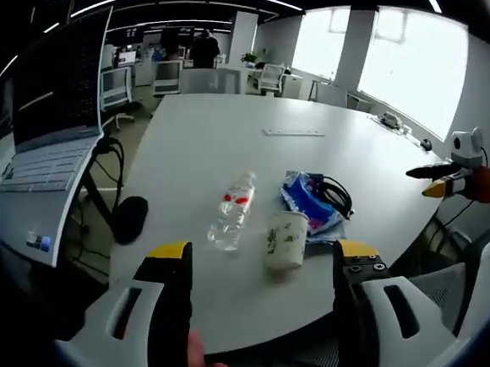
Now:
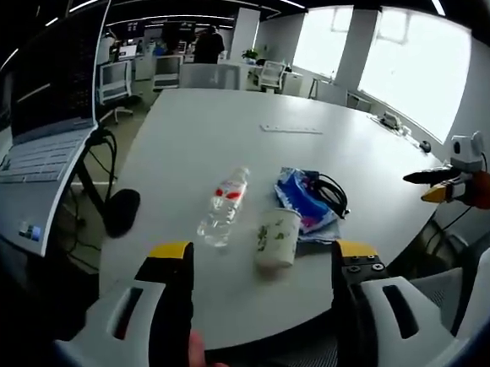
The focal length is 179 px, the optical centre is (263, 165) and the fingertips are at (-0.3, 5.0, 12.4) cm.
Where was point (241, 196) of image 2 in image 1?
[249, 201]
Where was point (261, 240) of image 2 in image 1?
[271, 242]
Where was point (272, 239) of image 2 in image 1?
[281, 241]
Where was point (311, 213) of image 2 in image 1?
[317, 215]
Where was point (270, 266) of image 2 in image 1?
[280, 268]
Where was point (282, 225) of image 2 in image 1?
[291, 228]
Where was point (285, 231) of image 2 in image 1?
[294, 234]
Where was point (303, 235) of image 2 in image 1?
[311, 237]
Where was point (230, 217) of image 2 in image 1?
[240, 221]
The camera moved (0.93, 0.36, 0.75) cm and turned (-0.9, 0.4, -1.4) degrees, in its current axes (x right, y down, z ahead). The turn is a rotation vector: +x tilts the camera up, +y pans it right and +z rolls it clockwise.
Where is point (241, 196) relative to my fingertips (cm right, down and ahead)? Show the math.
Same point in image 1: (249, 201)
Lens distortion: small
Without the rotation = (249, 201) rotated by (0.9, -0.4, 1.4) degrees = (247, 198)
Parallax in x = 247 - 241 = 6 px, too small to triangulate
Estimated depth ≈ 29.1 cm
Right of the camera = (x - centre x) · depth / focal length = (241 - 263) · 29.1 / 179 = -3.6 cm
Down from the camera = (y - centre y) · depth / focal length = (196 - 165) · 29.1 / 179 = 5.0 cm
From the fingertips = (right, down, depth) - fingertips = (-3.6, 5.0, 29.1) - (-0.3, 5.0, 12.4) = (-3.3, 0.0, 16.7) cm
Between the fingers? no
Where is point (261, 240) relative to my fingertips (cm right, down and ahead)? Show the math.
Same point in image 1: (271, 242)
Lens distortion: small
Without the rotation = (271, 242) rotated by (0.9, -0.4, 1.4) degrees = (268, 239)
Parallax in x = 268 - 261 = 7 px, too small to triangulate
Estimated depth ≈ 24.3 cm
Right of the camera ≈ -0.3 cm
Down from the camera ≈ 10.7 cm
From the fingertips = (right, down, depth) - fingertips = (-0.3, 10.7, 24.3) - (-0.3, 5.0, 12.4) = (0.0, 5.7, 11.9) cm
Between the fingers? no
